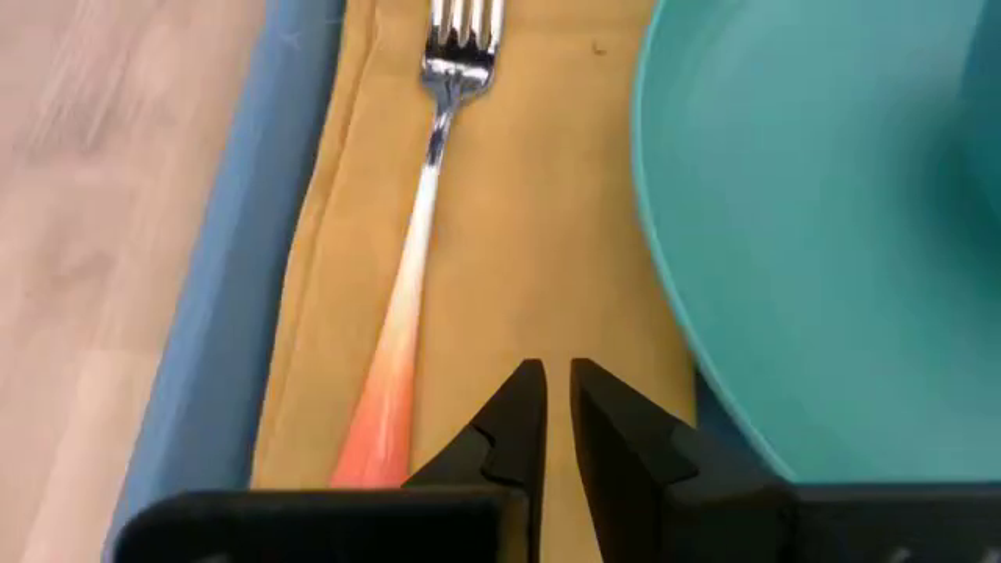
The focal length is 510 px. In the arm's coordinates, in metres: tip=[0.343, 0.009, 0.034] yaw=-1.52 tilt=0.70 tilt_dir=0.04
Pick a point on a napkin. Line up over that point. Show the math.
Napkin: at (532, 205)
Where the gripper would land: (542, 391)
Error right in the image ≈ -0.001 m
Error up in the image ≈ 0.055 m
Image right, in the arm's axes = (cos(yaw), sin(yaw)) = (cos(-1.52), sin(-1.52)) = (0.051, -0.999)
Image up, in the arm's axes = (-sin(yaw), cos(yaw)) = (0.999, 0.051)
Move = error right * image right + error up * image up = -0.001 * (0.051, -0.999) + 0.055 * (0.999, 0.051) = (0.055, 0.004) m
Goal = tip + move = (0.343, 0.009) + (0.055, 0.004) = (0.398, 0.013) m
Length of the move = sqrt(0.055^2 + 0.004^2) = 0.055 m
Lined up to begin with (within 0.02 m)? 0.055 >= 0.02, so no
